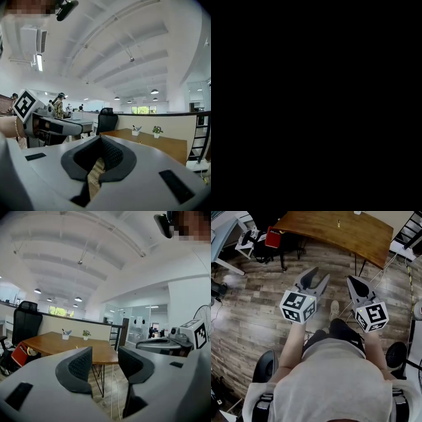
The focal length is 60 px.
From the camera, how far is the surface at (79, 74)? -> About 13.0 feet from the camera.
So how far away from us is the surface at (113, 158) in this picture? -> 0.2 feet.
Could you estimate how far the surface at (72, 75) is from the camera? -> Somewhere near 13.0 feet.
